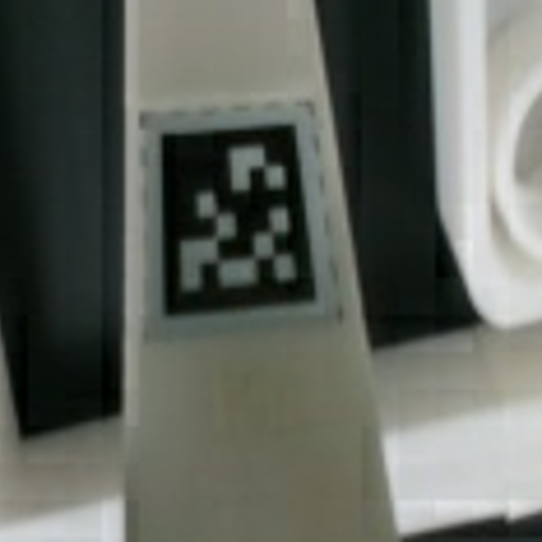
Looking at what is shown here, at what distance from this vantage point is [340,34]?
215 millimetres

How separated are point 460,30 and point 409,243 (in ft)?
0.178

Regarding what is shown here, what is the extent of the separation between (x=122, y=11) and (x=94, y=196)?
1.33 inches

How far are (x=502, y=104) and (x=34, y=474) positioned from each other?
0.502 feet

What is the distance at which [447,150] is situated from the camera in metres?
0.203

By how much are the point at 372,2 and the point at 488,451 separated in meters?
0.080

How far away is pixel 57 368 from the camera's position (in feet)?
0.777

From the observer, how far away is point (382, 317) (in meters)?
0.236

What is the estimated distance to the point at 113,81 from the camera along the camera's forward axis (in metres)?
0.216

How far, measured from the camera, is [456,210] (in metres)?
0.202

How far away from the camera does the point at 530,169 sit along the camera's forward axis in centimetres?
21.8

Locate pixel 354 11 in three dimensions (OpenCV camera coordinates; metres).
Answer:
(0.024, -0.042, 0.214)

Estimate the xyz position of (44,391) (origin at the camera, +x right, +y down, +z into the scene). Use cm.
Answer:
(-7.5, 2.3, 23.8)

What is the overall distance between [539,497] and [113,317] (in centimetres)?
13.3

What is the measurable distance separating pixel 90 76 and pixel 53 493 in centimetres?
7.4

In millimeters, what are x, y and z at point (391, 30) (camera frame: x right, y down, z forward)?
(35, -39, 215)

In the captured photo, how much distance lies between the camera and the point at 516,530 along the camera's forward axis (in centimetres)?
25.6

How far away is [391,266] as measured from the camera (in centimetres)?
23.2
